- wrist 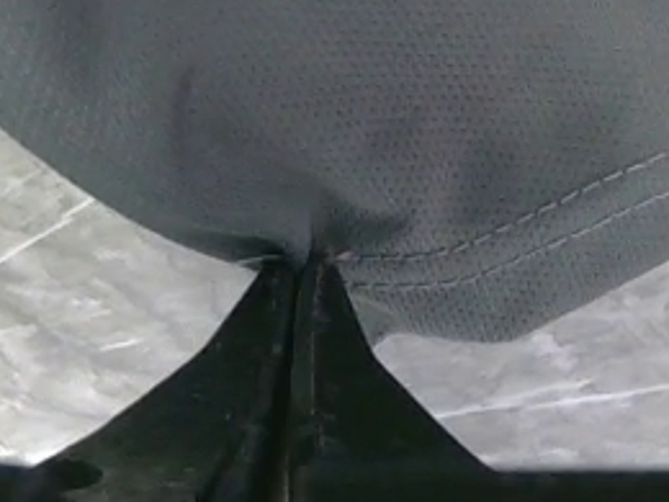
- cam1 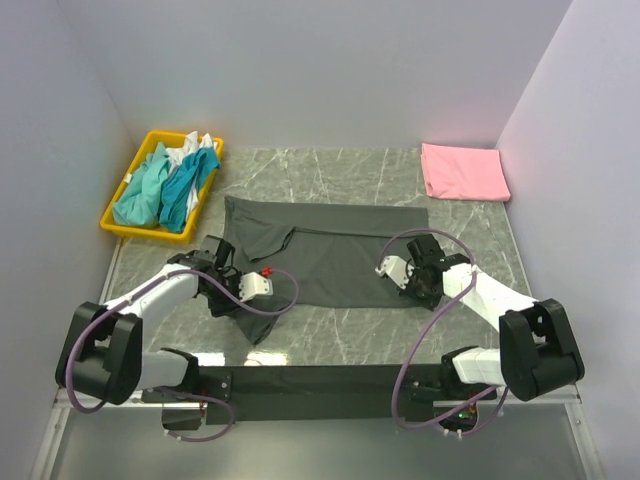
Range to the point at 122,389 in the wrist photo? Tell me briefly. It's 0.167 meters away.
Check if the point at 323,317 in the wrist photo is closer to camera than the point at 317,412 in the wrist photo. No.
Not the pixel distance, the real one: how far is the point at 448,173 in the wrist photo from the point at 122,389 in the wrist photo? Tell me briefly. Looks like 0.066 meters.
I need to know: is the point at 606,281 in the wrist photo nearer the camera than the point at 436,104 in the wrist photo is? No.
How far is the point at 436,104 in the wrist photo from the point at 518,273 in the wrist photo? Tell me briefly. Close to 0.034 meters.
